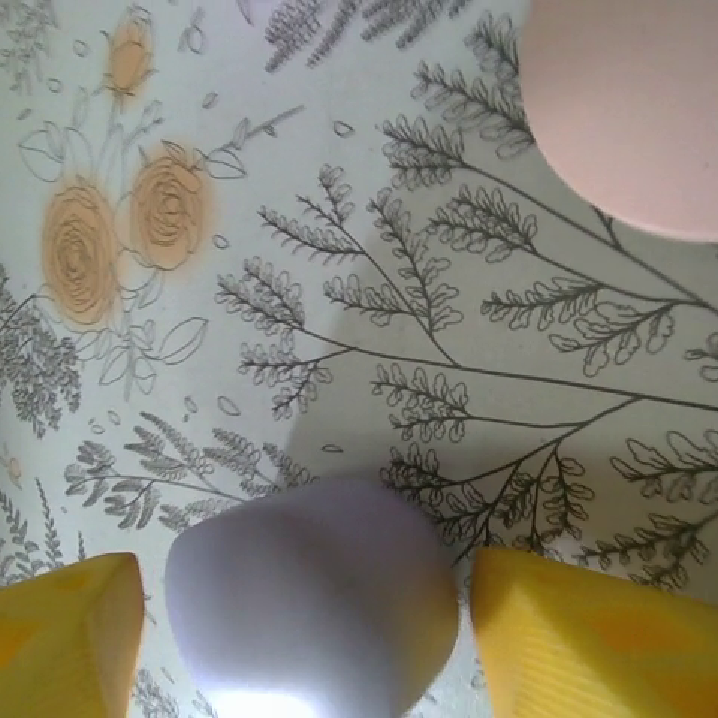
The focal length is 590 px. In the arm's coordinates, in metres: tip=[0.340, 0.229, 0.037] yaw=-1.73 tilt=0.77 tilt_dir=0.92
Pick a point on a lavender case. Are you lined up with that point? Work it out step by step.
Lavender case: at (313, 582)
Going straight down, the gripper lands at: (307, 581)
Error right in the picture ≈ 0.004 m
Error up in the picture ≈ 0.002 m
Picture right, in the arm's axes = (cos(yaw), sin(yaw)) = (cos(-1.73), sin(-1.73)) = (-0.159, -0.987)
Picture up, in the arm's axes = (-sin(yaw), cos(yaw)) = (0.987, -0.159)
Move = error right × picture right + error up × picture up = 0.004 × (-0.159, -0.987) + 0.002 × (0.987, -0.159) = (0.001, -0.004) m
Goal = tip + move = (0.340, 0.229) + (0.001, -0.004) = (0.341, 0.225) m
Distance to move = √(0.001² + (-0.004)²) = 0.004 m
Lined up (within 0.02 m)? 0.004 < 0.02, so yes
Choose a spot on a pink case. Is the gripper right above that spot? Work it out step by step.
Pink case: at (655, 103)
Going straight down, the gripper lands at: (307, 581)
Error right in the picture ≈ 0.047 m
Error up in the picture ≈ 0.062 m
Picture right, in the arm's axes = (cos(yaw), sin(yaw)) = (cos(-1.73), sin(-1.73)) = (-0.159, -0.987)
Picture up, in the arm's axes = (-sin(yaw), cos(yaw)) = (0.987, -0.159)
Move = error right × picture right + error up × picture up = 0.047 × (-0.159, -0.987) + 0.062 × (0.987, -0.159) = (0.054, -0.056) m
Goal = tip + move = (0.340, 0.229) + (0.054, -0.056) = (0.394, 0.173) m
Distance to move = √(0.054² + (-0.056)²) = 0.078 m
Lined up (within 0.02 m)? 0.078 ≥ 0.02, so no
